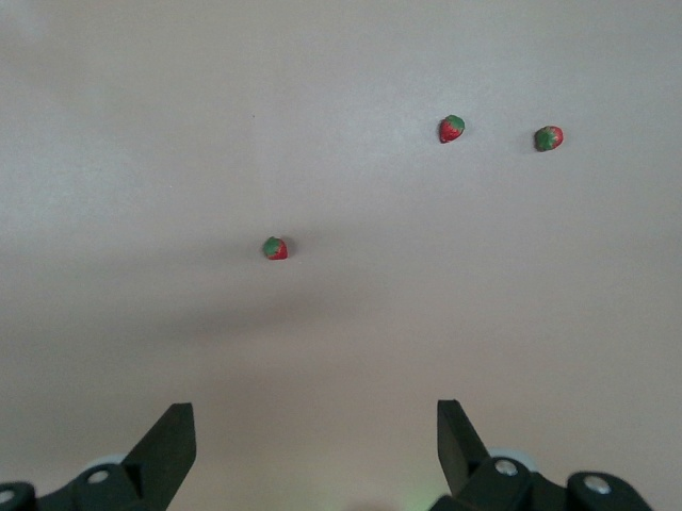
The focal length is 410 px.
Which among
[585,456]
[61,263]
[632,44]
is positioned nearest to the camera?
[632,44]

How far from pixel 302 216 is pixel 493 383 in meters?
0.398

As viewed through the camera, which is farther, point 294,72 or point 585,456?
point 585,456

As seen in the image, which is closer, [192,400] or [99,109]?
[99,109]

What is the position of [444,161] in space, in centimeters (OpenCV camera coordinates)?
(14.3, -13.6, 58.2)

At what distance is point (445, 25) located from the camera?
54.4 cm

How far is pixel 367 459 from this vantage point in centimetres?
68.3

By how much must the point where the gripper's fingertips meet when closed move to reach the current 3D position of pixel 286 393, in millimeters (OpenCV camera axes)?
(-82, 159, 497)

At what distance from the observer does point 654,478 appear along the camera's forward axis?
2.223 ft

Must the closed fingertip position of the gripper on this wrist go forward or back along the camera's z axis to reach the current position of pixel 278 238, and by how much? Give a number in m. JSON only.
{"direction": "forward", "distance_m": 0.431}

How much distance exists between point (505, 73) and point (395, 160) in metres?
0.186

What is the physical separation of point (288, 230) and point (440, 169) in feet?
0.774

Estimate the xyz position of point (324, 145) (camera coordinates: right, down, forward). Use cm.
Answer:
(-2.7, -15.8, 58.1)

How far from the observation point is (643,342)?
0.629m

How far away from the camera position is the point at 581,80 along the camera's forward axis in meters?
0.554

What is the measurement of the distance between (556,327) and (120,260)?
2.210 feet

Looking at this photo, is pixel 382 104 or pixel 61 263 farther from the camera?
pixel 61 263

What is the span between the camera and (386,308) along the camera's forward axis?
24.77 inches

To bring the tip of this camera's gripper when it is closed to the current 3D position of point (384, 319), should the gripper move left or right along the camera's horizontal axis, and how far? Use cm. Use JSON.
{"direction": "right", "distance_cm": 7.3}

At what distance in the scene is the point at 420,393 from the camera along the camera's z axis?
0.655m

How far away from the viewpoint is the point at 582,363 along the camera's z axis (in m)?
0.639

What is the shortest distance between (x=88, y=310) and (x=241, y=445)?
0.327 meters

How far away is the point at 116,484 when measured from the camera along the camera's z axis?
0.332 feet

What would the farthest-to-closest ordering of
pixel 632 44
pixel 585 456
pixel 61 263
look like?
pixel 585 456
pixel 61 263
pixel 632 44

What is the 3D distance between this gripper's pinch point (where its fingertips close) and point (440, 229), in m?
0.474

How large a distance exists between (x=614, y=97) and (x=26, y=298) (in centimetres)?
91.7

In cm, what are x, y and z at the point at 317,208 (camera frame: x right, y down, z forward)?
(-3.9, -7.1, 60.0)
